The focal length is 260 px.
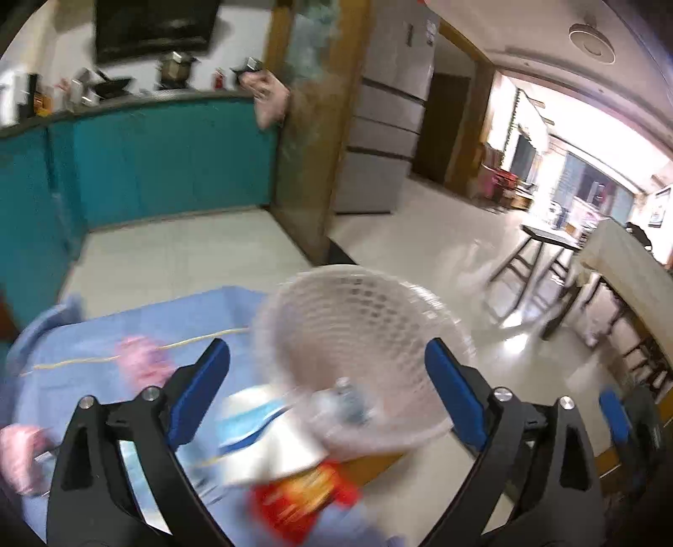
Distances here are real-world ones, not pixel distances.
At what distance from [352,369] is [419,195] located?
2.836 m

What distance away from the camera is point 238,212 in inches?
64.34

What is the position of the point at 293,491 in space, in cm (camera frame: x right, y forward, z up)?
(-2.8, 16.0, -18.9)

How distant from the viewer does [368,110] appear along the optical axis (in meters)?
1.439

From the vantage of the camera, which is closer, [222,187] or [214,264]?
[214,264]

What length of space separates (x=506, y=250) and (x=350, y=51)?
2225 mm

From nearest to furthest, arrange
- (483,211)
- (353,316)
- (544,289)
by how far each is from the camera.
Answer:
(353,316) < (544,289) < (483,211)

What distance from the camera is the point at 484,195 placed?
137.91 inches

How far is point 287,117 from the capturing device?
1.307 metres

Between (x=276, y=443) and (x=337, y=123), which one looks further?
(x=337, y=123)

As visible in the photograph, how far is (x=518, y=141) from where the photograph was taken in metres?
3.378

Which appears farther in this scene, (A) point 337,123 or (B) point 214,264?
(B) point 214,264

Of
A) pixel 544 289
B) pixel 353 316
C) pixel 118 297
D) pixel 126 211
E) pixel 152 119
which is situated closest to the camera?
pixel 353 316

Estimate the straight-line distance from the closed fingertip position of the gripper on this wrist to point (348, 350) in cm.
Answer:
36.3

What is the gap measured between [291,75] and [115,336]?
1.576 metres

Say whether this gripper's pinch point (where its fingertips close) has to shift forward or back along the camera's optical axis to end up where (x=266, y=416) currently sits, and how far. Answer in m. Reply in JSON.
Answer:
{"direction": "forward", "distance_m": 0.063}

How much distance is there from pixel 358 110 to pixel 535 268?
1.465 metres

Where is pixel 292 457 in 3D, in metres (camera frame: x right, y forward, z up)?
(-0.027, 0.168, -0.150)

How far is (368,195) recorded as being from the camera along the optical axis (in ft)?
6.139

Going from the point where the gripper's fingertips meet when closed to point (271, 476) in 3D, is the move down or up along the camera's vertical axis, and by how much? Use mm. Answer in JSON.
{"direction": "down", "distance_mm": 130}

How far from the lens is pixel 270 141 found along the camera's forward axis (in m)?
1.437

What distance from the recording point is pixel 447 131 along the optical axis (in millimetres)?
3522

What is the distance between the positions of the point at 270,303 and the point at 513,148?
5351 mm

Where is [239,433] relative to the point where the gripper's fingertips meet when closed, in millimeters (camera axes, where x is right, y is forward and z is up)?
(-76, 56, -108)

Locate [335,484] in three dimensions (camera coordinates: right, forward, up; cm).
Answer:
(0.7, 15.8, -17.5)

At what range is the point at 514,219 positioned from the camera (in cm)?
336.5

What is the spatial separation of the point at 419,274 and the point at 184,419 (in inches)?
57.39
